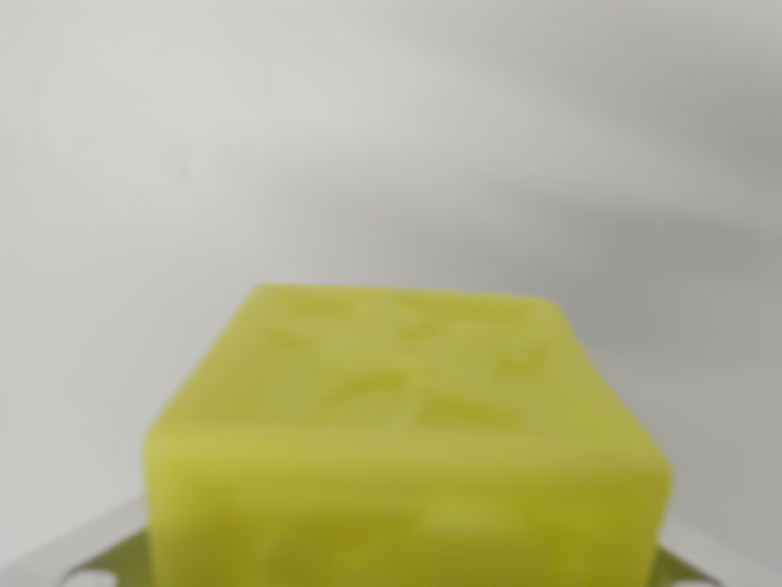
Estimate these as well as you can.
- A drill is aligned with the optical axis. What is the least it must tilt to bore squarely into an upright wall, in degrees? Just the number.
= 73
